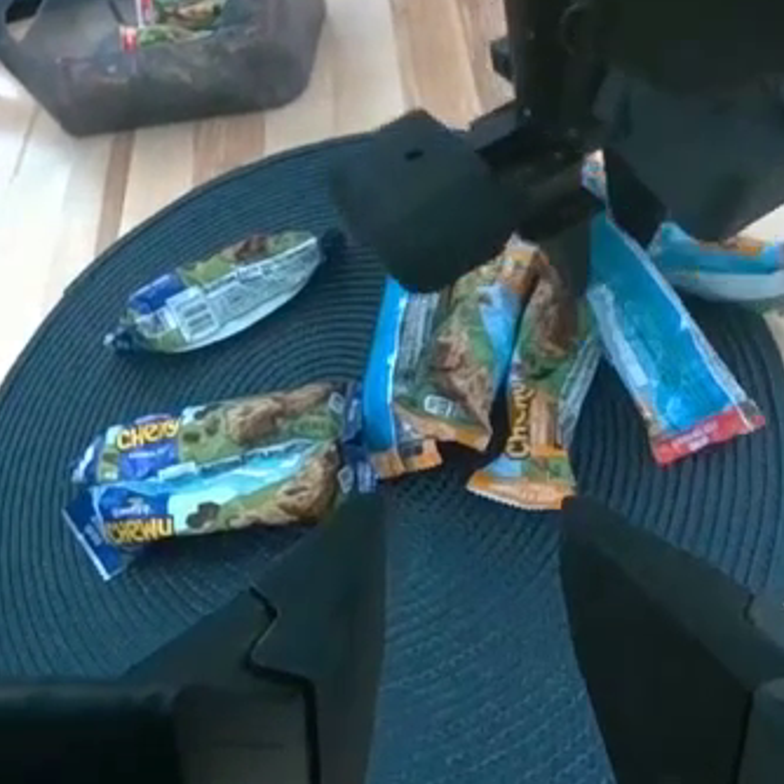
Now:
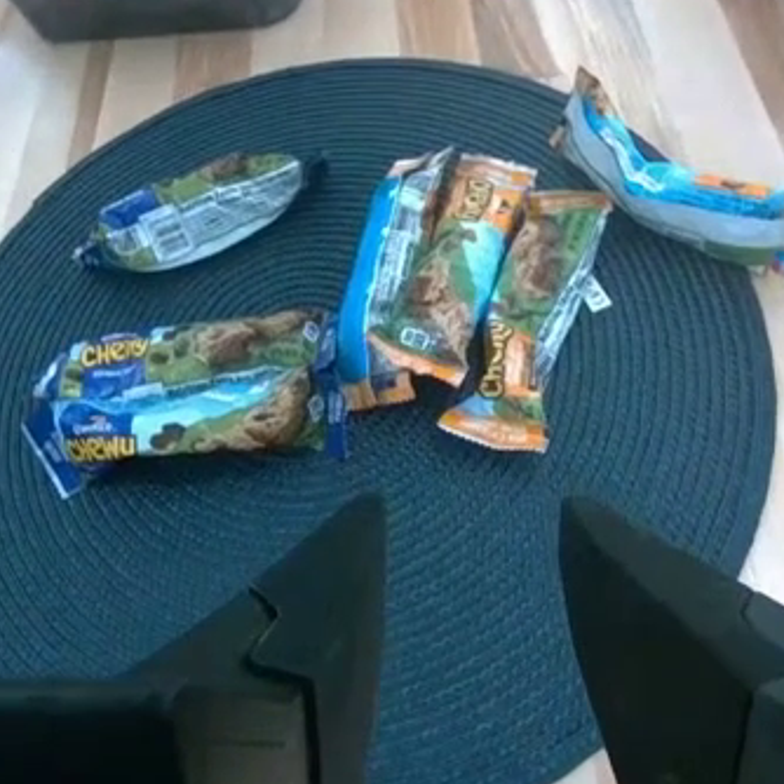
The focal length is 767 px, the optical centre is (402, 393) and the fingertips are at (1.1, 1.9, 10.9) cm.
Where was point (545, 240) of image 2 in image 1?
[560, 299]
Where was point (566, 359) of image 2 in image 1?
[589, 416]
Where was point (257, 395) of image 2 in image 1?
[288, 469]
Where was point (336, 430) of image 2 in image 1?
[367, 499]
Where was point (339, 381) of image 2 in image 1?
[366, 451]
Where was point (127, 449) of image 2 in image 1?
[165, 529]
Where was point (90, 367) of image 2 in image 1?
[125, 449]
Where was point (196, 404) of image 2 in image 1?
[229, 482]
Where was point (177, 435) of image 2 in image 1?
[212, 513]
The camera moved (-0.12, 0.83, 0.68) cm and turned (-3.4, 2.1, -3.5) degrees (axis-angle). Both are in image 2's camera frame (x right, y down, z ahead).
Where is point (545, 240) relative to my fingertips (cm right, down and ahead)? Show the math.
Match in image 1: (560, 299)
Lens distortion: small
Corrected for the turn = (560, 299) rotated by (3.4, -2.1, 3.5) degrees = (539, 262)
Disparity in y = 262 − 240 = 22 px
Pixels from centre = 262 − 393 = -131 px
Depth = (focal length × move down − pixels from centre × move ahead) / disparity = (767 × 0.83 − (-131) × 0.68) / 22 = (636.61 − (-89.08)) / 22 = 725.69 / 22 = 33.0 cm
Right of the camera = (x − centre x) × depth / focal length = (545 − 402) × 33.0 / 767 = 6.2 cm
Down from the camera = (y − centre y) × depth / focal length = (240 − 393) × 33.0 / 767 = -6.6 cm
Offset = (right, down, depth) − fingertips = (6.2, -6.6, 33.0) − (1.1, 1.9, 10.9) = (5.1, -8.5, 22.1) cm
Would closing now pinch that exact spot? no
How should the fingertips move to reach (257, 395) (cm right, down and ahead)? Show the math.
Match in image 1: (288, 469)
Lens distortion: small
Corrected for the turn = (288, 469) rotated by (3.4, -2.1, 3.5) degrees = (257, 416)
Disparity in y = 416 − 395 = 21 px
Pixels from centre = 416 − 393 = 23 px
Depth = (focal length × move down − pixels from centre × move ahead) / disparity = (767 × 0.83 − 23 × 0.68) / 21 = (636.61 − 15.64) / 21 = 620.97 / 21 = 29.6 cm
Right of the camera = (x − centre x) × depth / focal length = (257 − 402) × 29.6 / 767 = -5.6 cm
Down from the camera = (y − centre y) × depth / focal length = (395 − 393) × 29.6 / 767 = 0.1 cm
Offset = (right, down, depth) − fingertips = (-5.6, 0.1, 29.6) − (1.1, 1.9, 10.9) = (-6.7, -1.8, 18.7) cm
Would closing now pinch that exact spot? no
